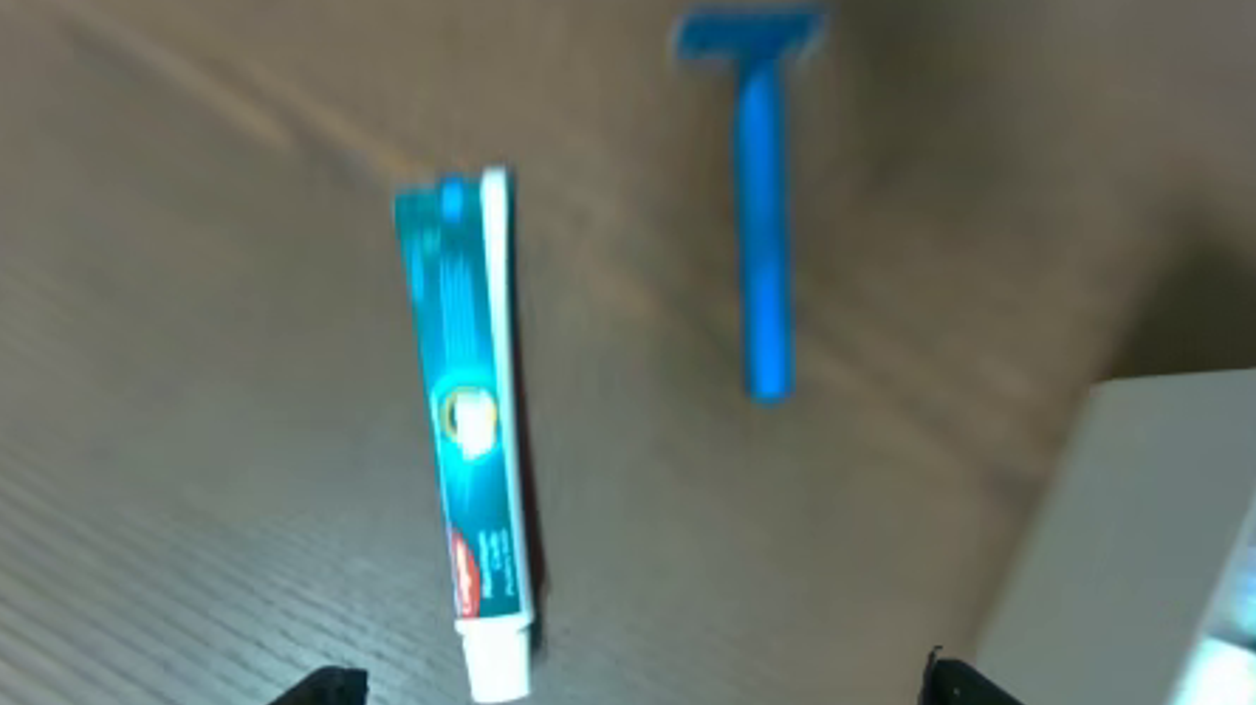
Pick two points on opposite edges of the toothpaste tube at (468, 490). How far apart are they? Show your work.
Real size ~ 14.5 cm
Opposite edges: (451, 178), (480, 701)
Size in the image = sqrt((480 - 451)**2 + (701 - 178)**2) = 524 px
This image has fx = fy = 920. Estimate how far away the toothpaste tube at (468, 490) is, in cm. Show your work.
Depth = focal length * real size / size in the image = 920 * 14.5 / 524 = 25.5 cm
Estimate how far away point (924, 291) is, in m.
0.270
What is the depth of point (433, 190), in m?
0.263
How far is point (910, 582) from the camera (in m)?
0.268
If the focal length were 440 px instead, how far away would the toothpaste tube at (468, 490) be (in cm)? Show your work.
Depth = focal length * real size / size in the image = 440 * 14.5 / 524 = 12.2 cm
